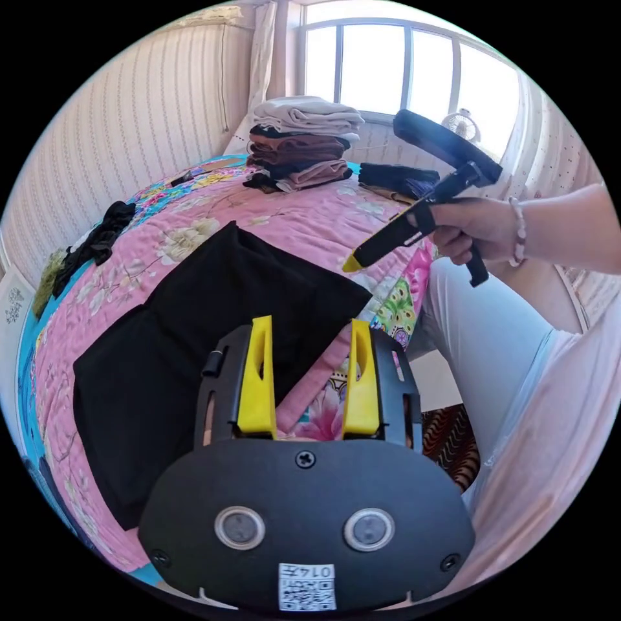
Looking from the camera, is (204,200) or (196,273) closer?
(196,273)

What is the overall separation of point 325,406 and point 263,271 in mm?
237

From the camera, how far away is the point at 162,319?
25.4 centimetres

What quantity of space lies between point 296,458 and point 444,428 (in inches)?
19.77

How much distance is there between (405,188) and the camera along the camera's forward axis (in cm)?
52.3

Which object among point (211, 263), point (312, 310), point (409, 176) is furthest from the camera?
point (409, 176)

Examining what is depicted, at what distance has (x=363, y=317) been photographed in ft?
0.957

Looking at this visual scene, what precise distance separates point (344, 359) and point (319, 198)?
527mm

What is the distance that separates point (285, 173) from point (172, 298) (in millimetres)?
566

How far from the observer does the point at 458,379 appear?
0.284 m

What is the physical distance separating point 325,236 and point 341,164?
48.3 centimetres

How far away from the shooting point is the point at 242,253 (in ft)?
1.075

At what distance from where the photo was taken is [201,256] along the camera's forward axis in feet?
1.093

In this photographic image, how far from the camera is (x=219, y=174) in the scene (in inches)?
33.49

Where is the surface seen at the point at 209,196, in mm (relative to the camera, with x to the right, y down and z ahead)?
(-424, -490, 575)

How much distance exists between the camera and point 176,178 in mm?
796

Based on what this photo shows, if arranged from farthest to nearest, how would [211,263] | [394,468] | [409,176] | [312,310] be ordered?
[409,176] → [211,263] → [312,310] → [394,468]

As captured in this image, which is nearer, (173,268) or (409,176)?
(173,268)

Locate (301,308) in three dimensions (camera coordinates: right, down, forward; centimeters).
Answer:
(-1.9, -1.1, 26.8)

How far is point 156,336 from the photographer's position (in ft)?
0.778

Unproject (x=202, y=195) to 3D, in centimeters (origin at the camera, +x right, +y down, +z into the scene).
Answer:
(-48.7, -53.0, 60.0)

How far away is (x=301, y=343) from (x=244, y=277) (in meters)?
0.155

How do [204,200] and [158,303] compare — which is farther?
[204,200]
